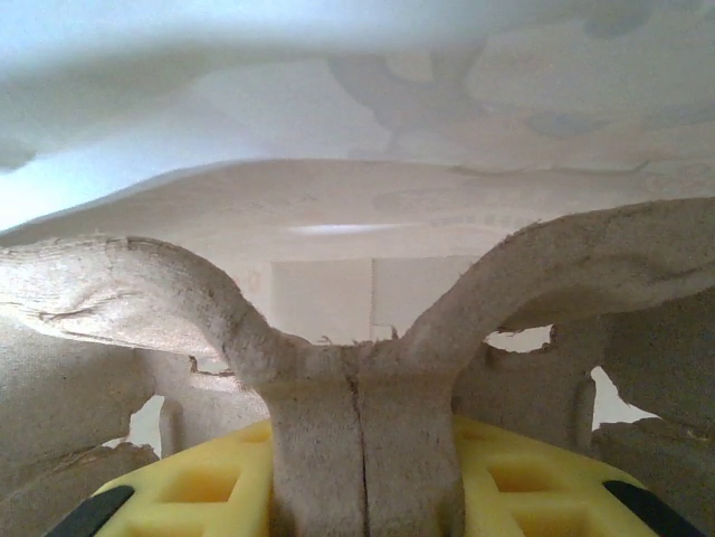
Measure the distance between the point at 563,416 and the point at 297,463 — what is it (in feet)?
0.239

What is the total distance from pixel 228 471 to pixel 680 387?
0.101 metres

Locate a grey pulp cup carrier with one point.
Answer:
[358,336]

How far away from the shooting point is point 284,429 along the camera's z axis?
0.063 m

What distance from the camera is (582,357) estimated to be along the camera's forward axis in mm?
108

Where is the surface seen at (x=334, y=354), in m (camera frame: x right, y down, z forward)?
(-0.004, 0.013, 0.065)

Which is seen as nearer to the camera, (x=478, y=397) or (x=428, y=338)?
(x=428, y=338)

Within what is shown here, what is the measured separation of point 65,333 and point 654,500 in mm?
107

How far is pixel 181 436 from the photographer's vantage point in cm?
11.3

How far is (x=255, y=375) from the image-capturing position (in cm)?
6.4

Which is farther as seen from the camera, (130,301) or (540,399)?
(540,399)

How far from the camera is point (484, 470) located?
0.219 ft

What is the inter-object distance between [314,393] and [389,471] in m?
0.015

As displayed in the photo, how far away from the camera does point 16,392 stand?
0.101 m

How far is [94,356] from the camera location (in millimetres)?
109

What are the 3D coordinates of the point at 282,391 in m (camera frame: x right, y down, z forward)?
(-0.012, 0.018, 0.065)

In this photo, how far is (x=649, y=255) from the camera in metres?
0.073
